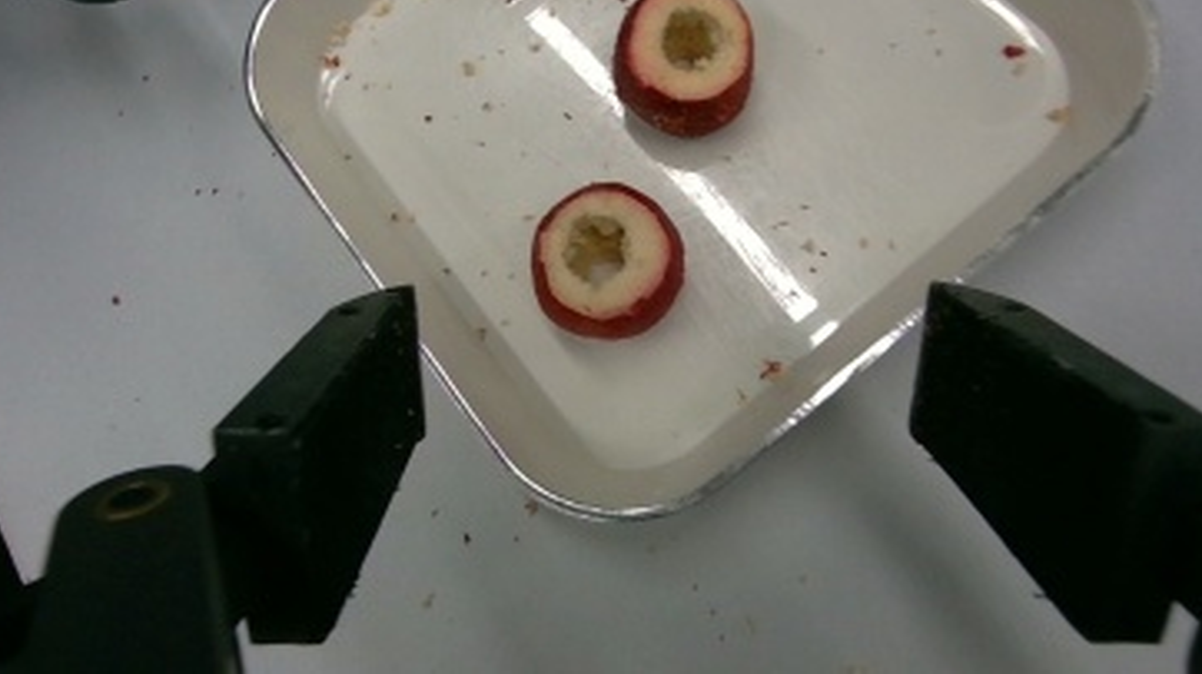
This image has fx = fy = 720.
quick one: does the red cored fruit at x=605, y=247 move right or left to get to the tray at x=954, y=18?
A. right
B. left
A
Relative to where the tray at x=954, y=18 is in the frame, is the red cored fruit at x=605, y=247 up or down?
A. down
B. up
A
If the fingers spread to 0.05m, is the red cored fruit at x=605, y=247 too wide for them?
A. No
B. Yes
A
